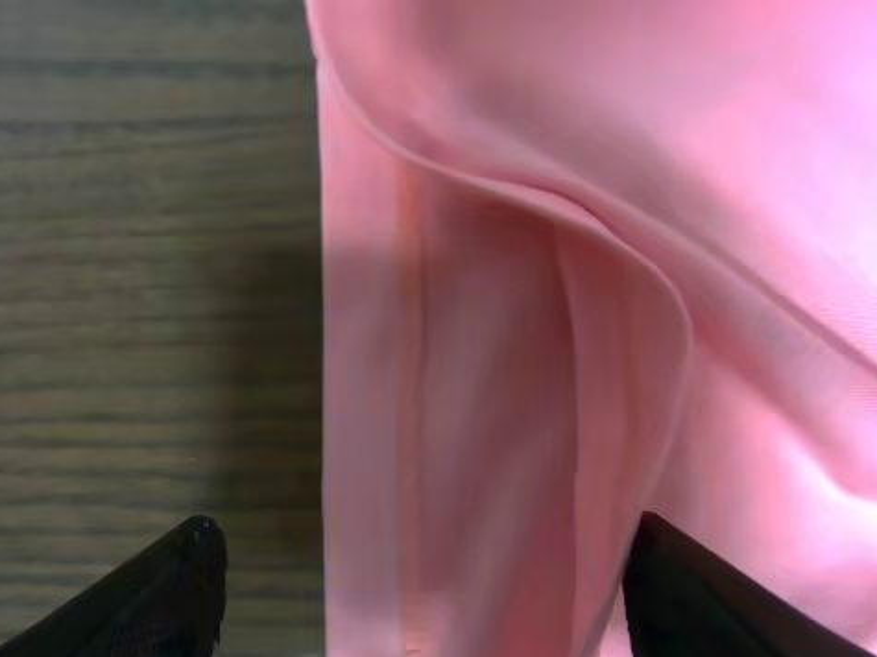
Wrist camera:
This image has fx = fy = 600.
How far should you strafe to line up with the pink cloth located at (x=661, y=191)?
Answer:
Right by 0.049 m.
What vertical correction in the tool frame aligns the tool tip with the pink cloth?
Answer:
Up by 0.046 m.
